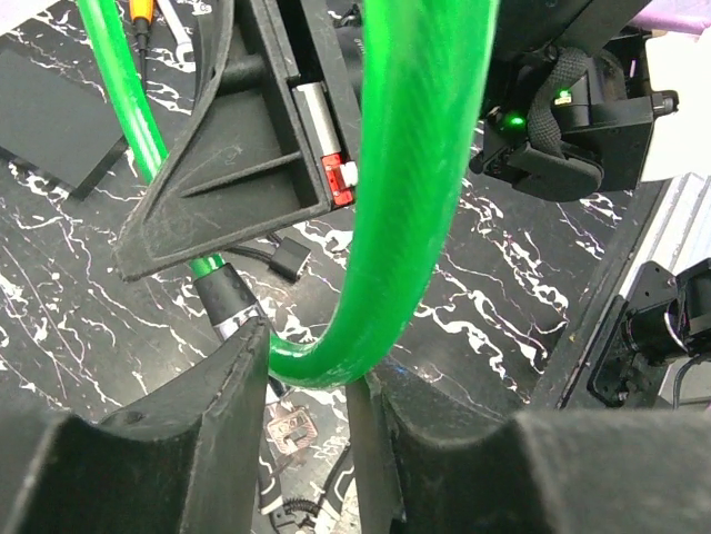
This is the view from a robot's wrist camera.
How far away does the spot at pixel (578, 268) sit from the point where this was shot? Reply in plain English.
The depth of the spot at pixel (578, 268) is 599 mm.
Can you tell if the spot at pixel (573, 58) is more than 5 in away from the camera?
Yep
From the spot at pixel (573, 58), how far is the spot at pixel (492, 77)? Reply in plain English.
The spot at pixel (573, 58) and the spot at pixel (492, 77) are 34 mm apart.
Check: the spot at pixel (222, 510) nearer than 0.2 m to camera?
Yep
